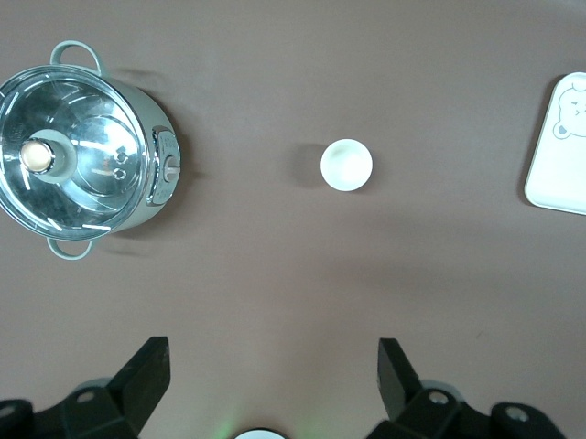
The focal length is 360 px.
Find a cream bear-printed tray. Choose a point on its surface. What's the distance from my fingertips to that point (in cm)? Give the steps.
Where the fingertips would meet: at (273, 357), depth ≈ 16.4 cm
Cream bear-printed tray: at (556, 180), depth ≈ 59.4 cm
Forward = object depth - fingertip depth = 59.4 - 16.4 = 43.0 cm
Right of the fingertips ≈ 45.0 cm
Down from the fingertips ≈ -13.5 cm
Straight-line distance = √(forward² + right² + down²) = √(43.0² + 45.0² + (-13.5)²) = 63.7 cm
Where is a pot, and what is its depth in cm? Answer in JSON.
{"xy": [90, 160], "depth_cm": 55.1}
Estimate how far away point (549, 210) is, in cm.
61.4
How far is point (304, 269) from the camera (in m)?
0.647
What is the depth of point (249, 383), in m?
0.690
